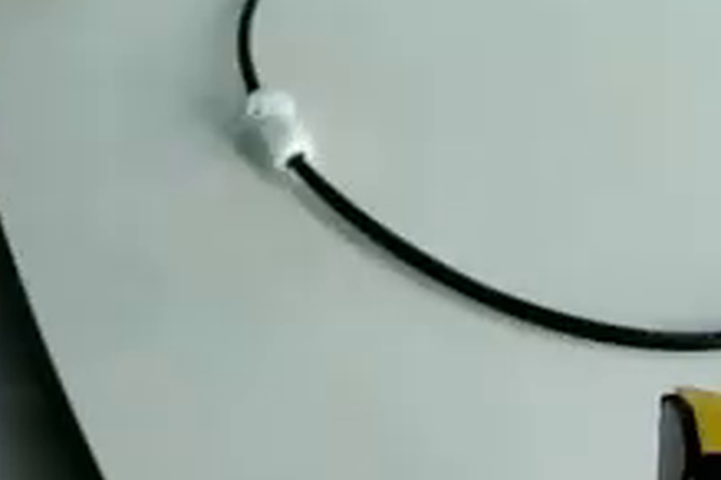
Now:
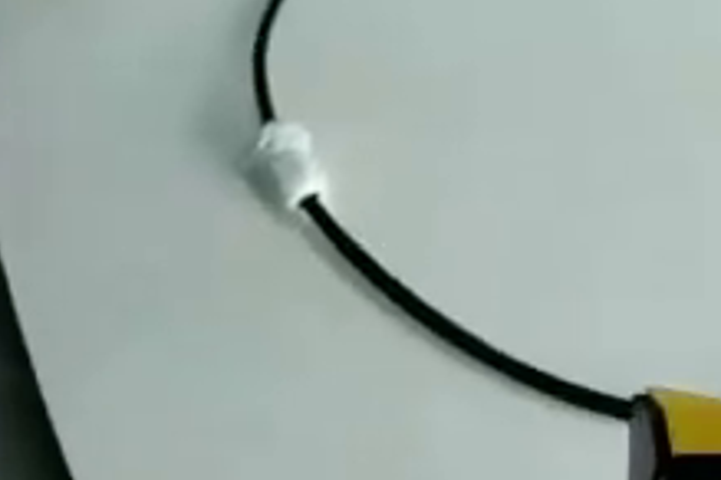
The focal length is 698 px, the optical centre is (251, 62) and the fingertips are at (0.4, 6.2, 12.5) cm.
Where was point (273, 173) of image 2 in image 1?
[260, 136]
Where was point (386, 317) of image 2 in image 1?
[373, 260]
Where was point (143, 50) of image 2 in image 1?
[133, 39]
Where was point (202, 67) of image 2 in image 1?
[190, 50]
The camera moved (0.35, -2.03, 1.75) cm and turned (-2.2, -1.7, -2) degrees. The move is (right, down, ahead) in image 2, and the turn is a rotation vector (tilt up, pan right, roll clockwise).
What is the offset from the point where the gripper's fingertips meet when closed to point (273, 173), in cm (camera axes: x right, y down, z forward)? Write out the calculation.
In image 1: (260, 136)
Lens distortion: small
Corrected for the turn = (260, 136) rotated by (2.2, 1.7, 2) degrees = (279, 110)
Parallax in y = 110 - 173 = -63 px
Pixels from centre = 110 - 62 = 48 px
Depth = (focal length * move down - pixels from centre * move ahead) / parallax = (698 * (-2.03) - 48 * 1.75) / (-63) = (-1416.94 - 84) / (-63) = -1500.94 / (-63) = 23.8 cm
Right of the camera = (x - centre x) * depth / focal length = (273 - 251) * 23.8 / 698 = 0.8 cm
Down from the camera = (y - centre y) * depth / focal length = (173 - 62) * 23.8 / 698 = 3.8 cm
Offset = (right, down, depth) - fingertips = (0.8, 3.8, 23.8) - (0.4, 6.2, 12.5) = (0.4, -2.4, 11.3) cm
Is that point where the fingertips would close? no
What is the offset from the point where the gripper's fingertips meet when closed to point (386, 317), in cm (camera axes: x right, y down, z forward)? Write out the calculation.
In image 1: (373, 260)
Lens distortion: too large to triangulate
Depth by eye: about 20.5 cm
Right of the camera: about 4.2 cm
Down from the camera: about 8.0 cm
Offset = (right, down, depth) - fingertips = (4.2, 8.0, 20.5) - (0.4, 6.2, 12.5) = (3.8, 1.8, 8.0) cm
Is that point where the fingertips would close? no
